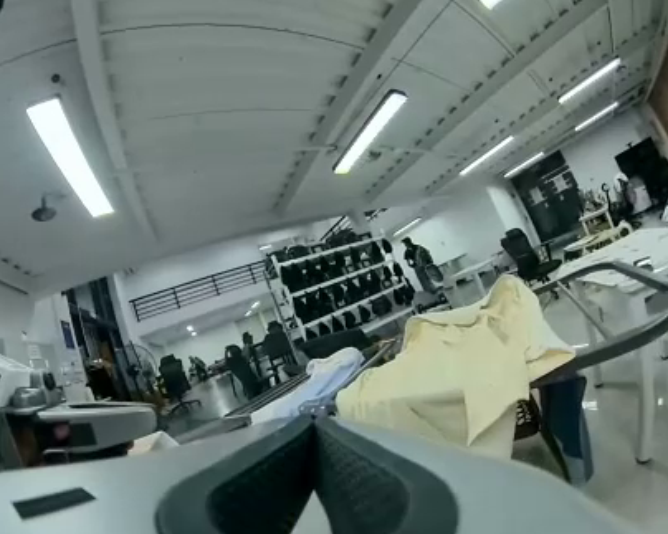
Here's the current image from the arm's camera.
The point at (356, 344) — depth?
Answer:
The point at (356, 344) sits about 122.9 centimetres away.
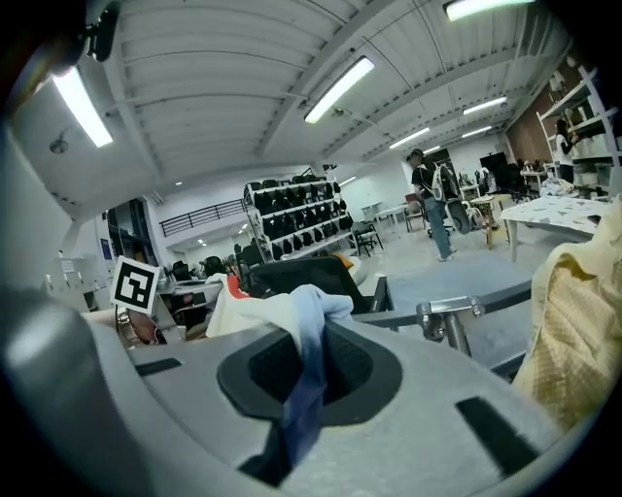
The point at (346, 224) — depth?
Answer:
The point at (346, 224) sits about 332.0 centimetres away.
